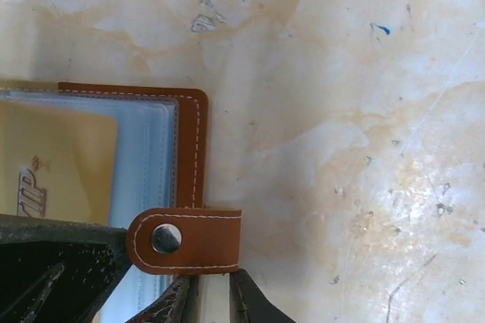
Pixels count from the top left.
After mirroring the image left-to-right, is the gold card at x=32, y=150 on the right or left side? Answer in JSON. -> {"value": "right"}
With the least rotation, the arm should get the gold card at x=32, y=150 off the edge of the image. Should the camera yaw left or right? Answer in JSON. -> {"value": "right"}
